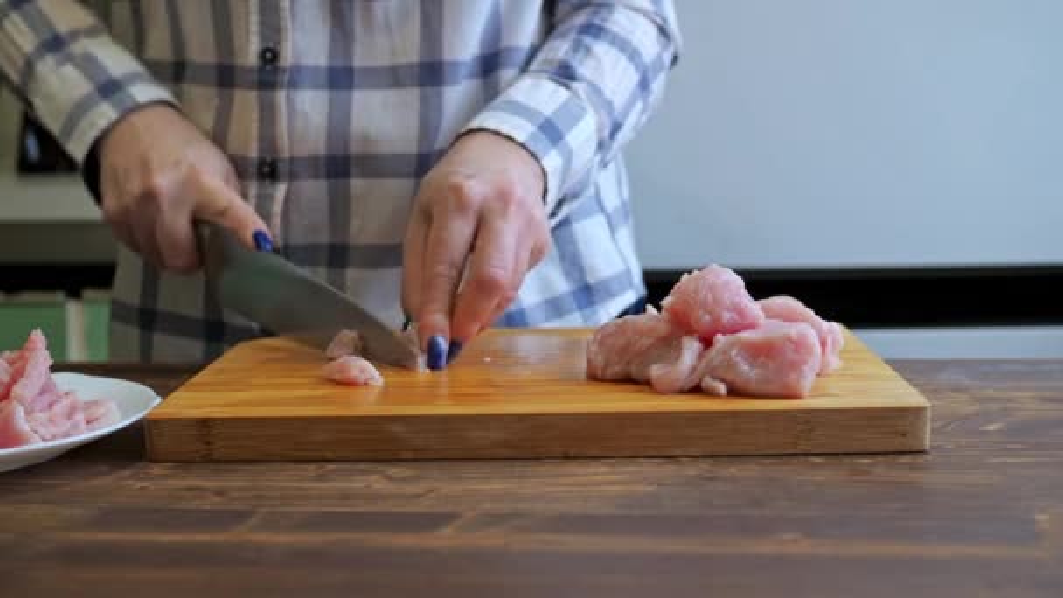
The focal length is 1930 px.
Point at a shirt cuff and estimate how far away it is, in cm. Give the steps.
Position in the image: (546, 130)
Edges: (507, 90), (584, 177)
Apparent size = √((584 − 507)² + (177 − 90)²) = 116 px
Physical size ≈ 6.4 cm
Depth = focal length × physical size ÷ apparent size = 1930 × 6.4 ÷ 116 = 106.5 cm
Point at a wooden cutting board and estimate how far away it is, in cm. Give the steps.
Position in the image: (518, 410)
Edges: (156, 410), (927, 410)
Apparent size = 927 − 156 = 771 px
Physical size ≈ 36.6 cm
Depth = focal length × physical size ÷ apparent size = 1930 × 36.6 ÷ 771 = 91.6 cm
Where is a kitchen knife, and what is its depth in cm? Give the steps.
Position in the image: (294, 299)
Edges: (200, 245), (418, 364)
Apparent size = √((418 − 200)² + (364 − 245)²) = 248 px
Physical size ≈ 13.5 cm
Depth = focal length × physical size ÷ apparent size = 1930 × 13.5 ÷ 248 = 105.1 cm
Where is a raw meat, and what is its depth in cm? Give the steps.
Position in the image: (719, 341)
Edges: (588, 345), (843, 340)
Apparent size = √((843 − 588)² + (345 − 340)²) = 255 px
Physical size ≈ 12.8 cm
Depth = focal length × physical size ÷ apparent size = 1930 × 12.8 ÷ 255 = 96.9 cm
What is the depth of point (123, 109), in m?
1.087
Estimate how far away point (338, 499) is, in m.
0.858
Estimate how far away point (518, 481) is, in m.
0.877
